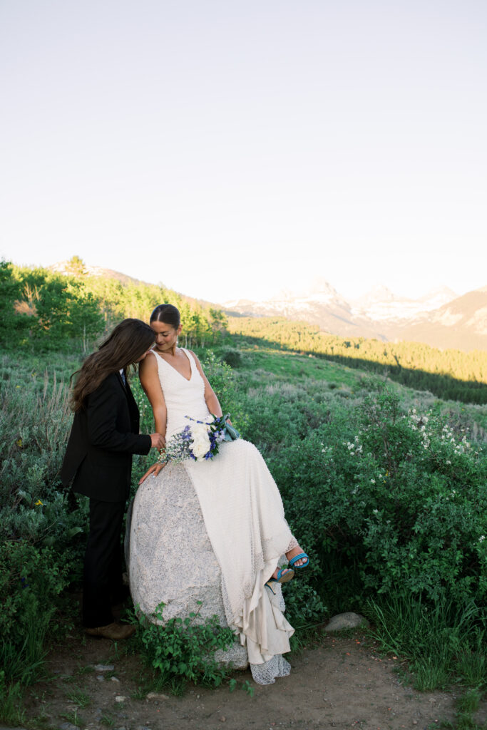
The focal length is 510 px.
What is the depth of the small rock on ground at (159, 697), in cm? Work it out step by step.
Edges: (146, 696), (169, 696)
Physical size ≈ 16.8 cm
Apparent size = 169 - 146 = 23 px
Depth = focal length * physical size / apparent size = 510 * 16.8 / 23 = 372.5 cm
